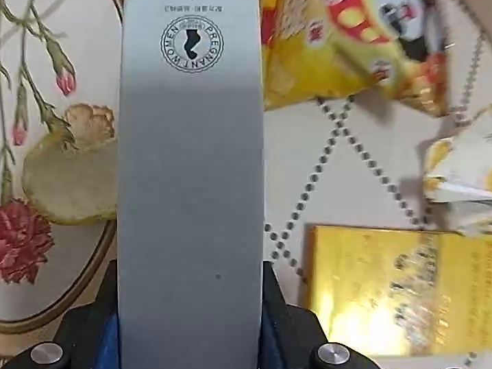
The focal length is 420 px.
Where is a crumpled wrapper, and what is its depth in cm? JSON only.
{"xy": [466, 186], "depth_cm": 17.4}
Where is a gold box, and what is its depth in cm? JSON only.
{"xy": [405, 289], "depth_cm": 16.6}
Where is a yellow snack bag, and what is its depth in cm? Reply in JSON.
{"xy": [350, 42], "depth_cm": 17.1}
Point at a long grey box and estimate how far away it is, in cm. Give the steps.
Pixel: (190, 193)
Opposite edges: (117, 195), (264, 195)
Size in the image = 264 - 117 = 147 px
Physical size ≈ 3.3 cm
Distance = focal length · physical size / size in the image = 420 · 3.3 / 147 = 9.4 cm
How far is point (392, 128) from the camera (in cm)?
19.3
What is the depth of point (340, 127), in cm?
19.7
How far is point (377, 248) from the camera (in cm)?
17.3
